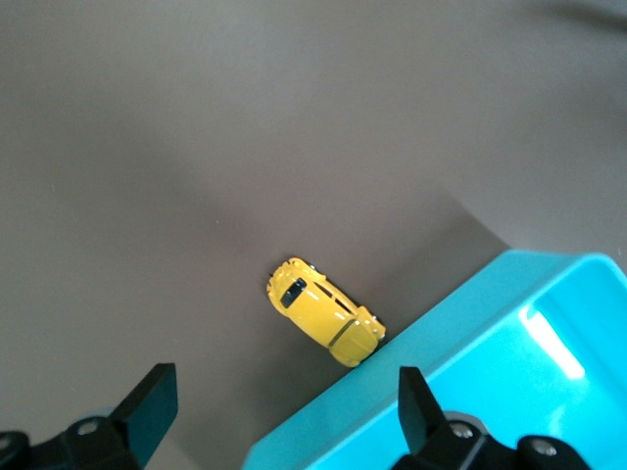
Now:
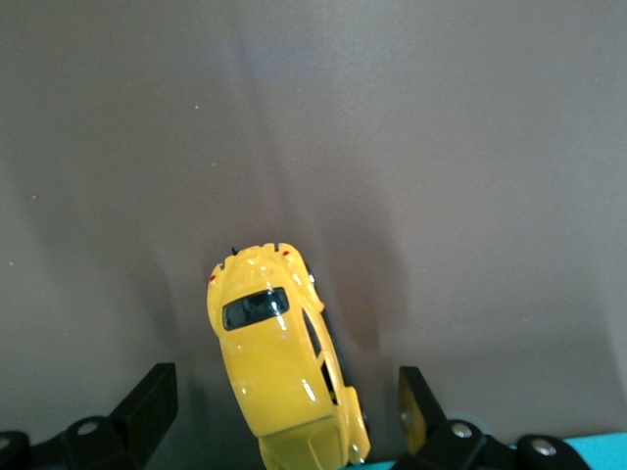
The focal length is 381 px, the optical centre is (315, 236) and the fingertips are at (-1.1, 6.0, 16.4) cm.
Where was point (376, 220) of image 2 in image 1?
[327, 223]
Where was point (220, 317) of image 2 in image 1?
[281, 305]
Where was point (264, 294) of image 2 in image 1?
[293, 284]
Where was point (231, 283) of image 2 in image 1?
[278, 289]
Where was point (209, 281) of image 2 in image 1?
[267, 294]
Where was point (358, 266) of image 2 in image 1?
[331, 249]
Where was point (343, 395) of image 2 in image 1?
[357, 311]
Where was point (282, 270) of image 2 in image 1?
[296, 270]
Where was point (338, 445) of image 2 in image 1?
[365, 332]
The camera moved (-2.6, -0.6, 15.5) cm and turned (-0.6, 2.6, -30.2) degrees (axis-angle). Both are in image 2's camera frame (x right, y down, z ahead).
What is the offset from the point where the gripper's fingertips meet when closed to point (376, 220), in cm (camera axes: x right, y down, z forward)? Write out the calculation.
In image 1: (327, 223)
Lens distortion: small
Corrected for the turn = (327, 223) rotated by (0.6, -2.6, 30.2) degrees = (316, 223)
Shift in x = 316 - 376 = -60 px
Pixels from centre = 316 - 315 = 1 px
Depth = (focal length * move right - pixels from centre * move ahead) / shift = (381 * (-2.6) - 1 * 15.5) / (-60) = (-990.6 - 15.5) / (-60) = -1006.1 / (-60) = 16.8 cm
Right of the camera = (x - centre x) * depth / focal length = (376 - 315) * 16.8 / 381 = 2.7 cm
Down from the camera = (y - centre y) * depth / focal length = (220 - 236) * 16.8 / 381 = -0.7 cm
Offset = (right, down, depth) - fingertips = (2.7, -0.7, 16.8) - (-1.1, 6.0, 16.4) = (3.8, -6.7, 0.4) cm
Between the fingers? no
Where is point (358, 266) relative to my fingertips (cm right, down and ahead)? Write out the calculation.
In image 1: (331, 249)
Lens distortion: small
Corrected for the turn = (331, 249) rotated by (0.6, -2.6, 30.2) degrees = (307, 247)
Shift in x = 307 - 358 = -51 px
Pixels from centre = 307 - 315 = -8 px
Depth = (focal length * move right - pixels from centre * move ahead) / shift = (381 * (-2.6) - (-8) * 15.5) / (-51) = (-990.6 - (-124)) / (-51) = -866.6 / (-51) = 17.0 cm
Right of the camera = (x - centre x) * depth / focal length = (358 - 315) * 17.0 / 381 = 1.9 cm
Down from the camera = (y - centre y) * depth / focal length = (266 - 236) * 17.0 / 381 = 1.3 cm
Offset = (right, down, depth) - fingertips = (1.9, 1.3, 17.0) - (-1.1, 6.0, 16.4) = (3.0, -4.7, 0.6) cm
Between the fingers? no
